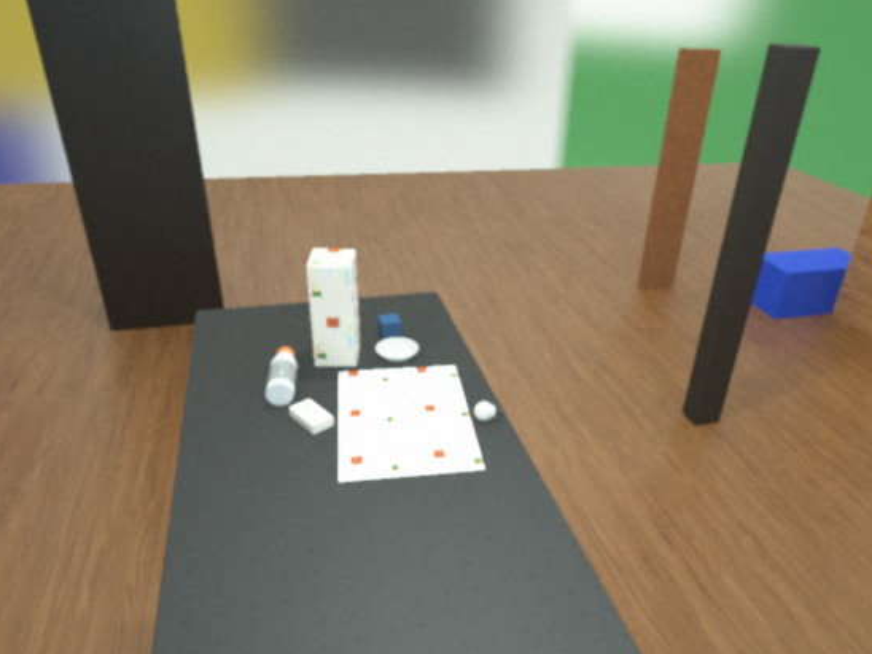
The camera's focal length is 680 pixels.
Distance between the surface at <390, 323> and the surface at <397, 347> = 0.05 m
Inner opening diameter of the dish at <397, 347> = 0.07 m
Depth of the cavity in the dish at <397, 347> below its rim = 0.01 m
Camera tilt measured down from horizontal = 28°
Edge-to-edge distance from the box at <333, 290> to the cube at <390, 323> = 0.05 m
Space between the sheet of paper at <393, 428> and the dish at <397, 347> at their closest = 0.02 m
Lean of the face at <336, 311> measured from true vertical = 0°
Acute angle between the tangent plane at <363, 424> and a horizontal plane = 0°
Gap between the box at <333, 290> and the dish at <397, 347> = 0.03 m
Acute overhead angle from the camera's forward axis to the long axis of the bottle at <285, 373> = 7°
